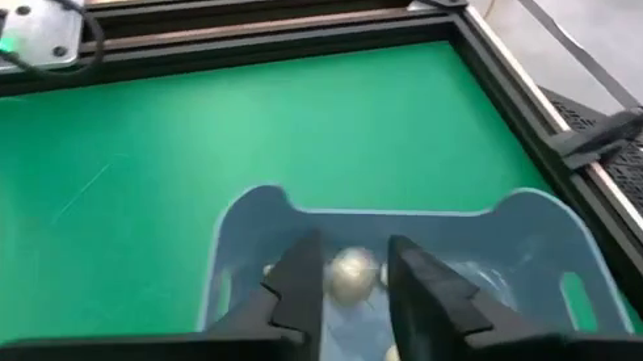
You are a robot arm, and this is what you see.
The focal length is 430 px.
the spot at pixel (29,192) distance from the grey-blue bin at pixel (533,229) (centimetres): 28
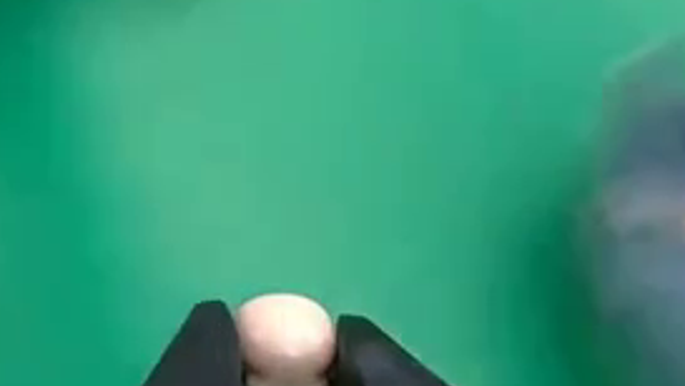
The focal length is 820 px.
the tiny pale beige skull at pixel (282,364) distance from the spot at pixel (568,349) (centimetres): 18
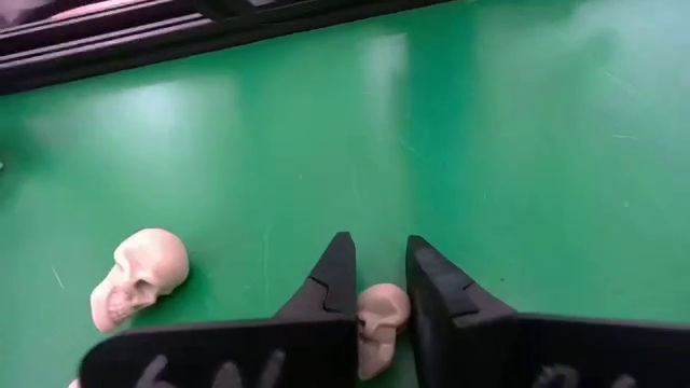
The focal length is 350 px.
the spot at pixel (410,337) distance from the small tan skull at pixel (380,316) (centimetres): 1
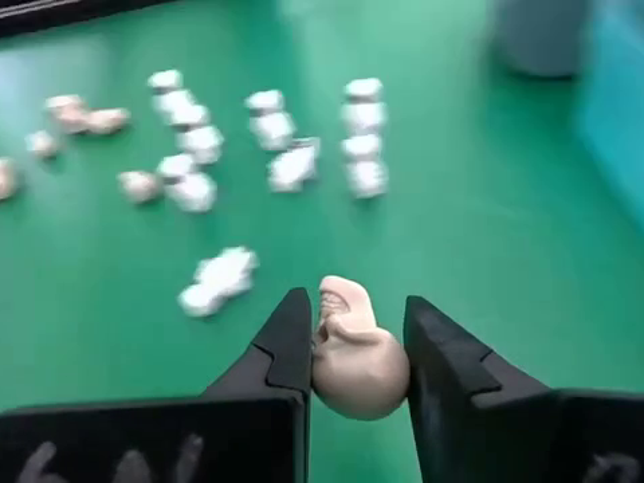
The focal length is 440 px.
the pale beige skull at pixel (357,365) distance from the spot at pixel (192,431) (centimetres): 6
